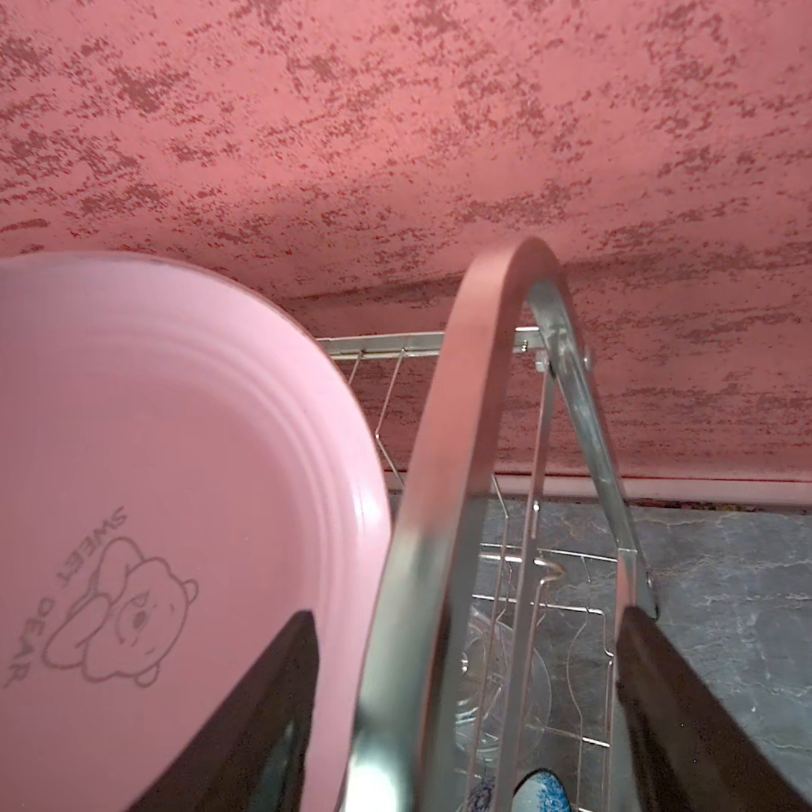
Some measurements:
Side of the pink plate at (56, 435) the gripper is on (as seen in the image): right
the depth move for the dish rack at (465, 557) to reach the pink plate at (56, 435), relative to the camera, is farther
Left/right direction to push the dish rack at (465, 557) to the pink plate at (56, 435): left.
